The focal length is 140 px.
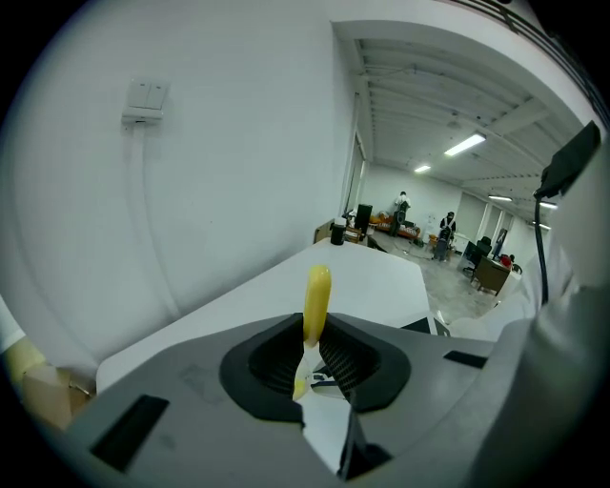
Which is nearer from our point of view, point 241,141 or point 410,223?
point 241,141

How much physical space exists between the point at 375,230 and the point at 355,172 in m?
2.30

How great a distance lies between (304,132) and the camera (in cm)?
63.1

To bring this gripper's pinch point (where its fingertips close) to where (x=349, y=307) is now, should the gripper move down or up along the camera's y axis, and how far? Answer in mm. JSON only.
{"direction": "down", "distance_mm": 135}

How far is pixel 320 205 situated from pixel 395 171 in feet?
15.38

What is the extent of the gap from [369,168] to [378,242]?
103.88 inches

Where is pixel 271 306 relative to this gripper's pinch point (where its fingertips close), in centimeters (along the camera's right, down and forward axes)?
(-10.7, 12.1, 26.7)

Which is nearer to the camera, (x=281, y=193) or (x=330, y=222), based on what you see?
(x=281, y=193)

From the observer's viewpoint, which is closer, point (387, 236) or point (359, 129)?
point (359, 129)

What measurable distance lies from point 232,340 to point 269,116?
2.017 feet

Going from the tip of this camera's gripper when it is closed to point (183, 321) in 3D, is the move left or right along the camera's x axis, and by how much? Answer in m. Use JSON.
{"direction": "left", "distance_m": 0.317}

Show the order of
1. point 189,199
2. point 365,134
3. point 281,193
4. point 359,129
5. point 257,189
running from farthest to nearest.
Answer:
point 365,134 → point 359,129 → point 281,193 → point 257,189 → point 189,199

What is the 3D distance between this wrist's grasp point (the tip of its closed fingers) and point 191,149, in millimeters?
411

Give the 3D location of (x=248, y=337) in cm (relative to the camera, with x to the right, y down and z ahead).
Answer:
(-3.2, 5.2, 6.8)

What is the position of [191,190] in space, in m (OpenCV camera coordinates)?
(-0.280, -0.131, 0.282)

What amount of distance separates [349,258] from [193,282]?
634mm

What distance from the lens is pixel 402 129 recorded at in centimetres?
202.8

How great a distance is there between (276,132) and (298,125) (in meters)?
0.18

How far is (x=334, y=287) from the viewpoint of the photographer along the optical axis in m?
0.48

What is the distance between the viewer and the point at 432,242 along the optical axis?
12.907ft

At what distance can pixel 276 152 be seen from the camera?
1.666 feet

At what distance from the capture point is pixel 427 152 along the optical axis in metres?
2.44

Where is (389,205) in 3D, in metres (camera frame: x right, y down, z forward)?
(2.886, -1.355, 4.539)

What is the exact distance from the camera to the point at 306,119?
59.7 cm

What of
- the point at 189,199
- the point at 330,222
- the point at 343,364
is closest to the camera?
the point at 343,364

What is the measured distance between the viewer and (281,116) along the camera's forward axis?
452 millimetres

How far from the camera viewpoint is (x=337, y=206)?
1725 mm
